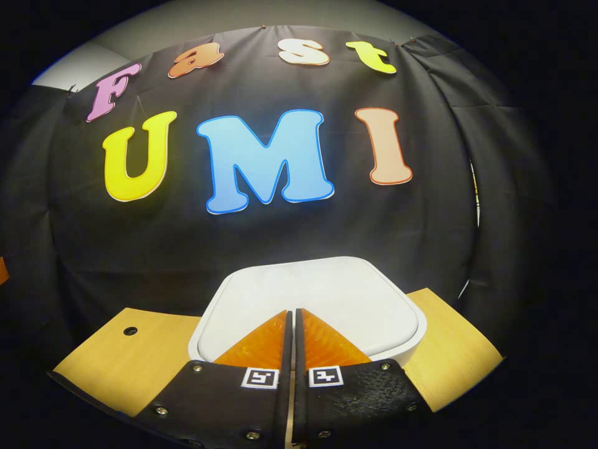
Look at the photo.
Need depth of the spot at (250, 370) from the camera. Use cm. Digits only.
6
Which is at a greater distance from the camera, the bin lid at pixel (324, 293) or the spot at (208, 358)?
bin lid at pixel (324, 293)
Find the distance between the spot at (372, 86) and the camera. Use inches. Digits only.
19
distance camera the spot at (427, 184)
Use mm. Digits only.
571
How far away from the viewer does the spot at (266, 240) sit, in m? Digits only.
0.51
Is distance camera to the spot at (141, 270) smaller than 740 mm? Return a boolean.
true
